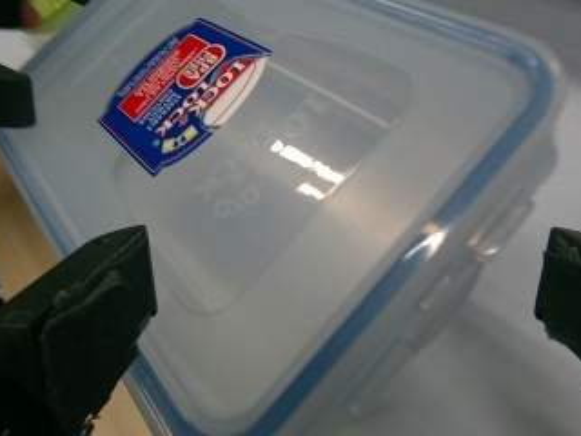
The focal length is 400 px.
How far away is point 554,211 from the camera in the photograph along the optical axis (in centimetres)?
13.6

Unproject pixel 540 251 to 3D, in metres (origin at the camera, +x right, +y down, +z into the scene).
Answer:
(0.087, 0.012, 0.132)

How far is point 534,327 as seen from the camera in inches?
4.93

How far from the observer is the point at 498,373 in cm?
12.4

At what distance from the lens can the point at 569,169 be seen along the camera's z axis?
0.458 ft

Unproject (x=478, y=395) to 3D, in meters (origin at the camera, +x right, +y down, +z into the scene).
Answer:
(0.061, 0.057, 0.124)

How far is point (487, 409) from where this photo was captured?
0.122m

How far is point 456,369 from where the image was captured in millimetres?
129

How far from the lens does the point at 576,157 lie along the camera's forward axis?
0.140 m

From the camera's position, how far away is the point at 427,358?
5.28 inches

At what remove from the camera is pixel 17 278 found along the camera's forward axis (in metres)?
0.250

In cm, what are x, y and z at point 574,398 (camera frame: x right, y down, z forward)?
(8.6, 5.5, 11.4)
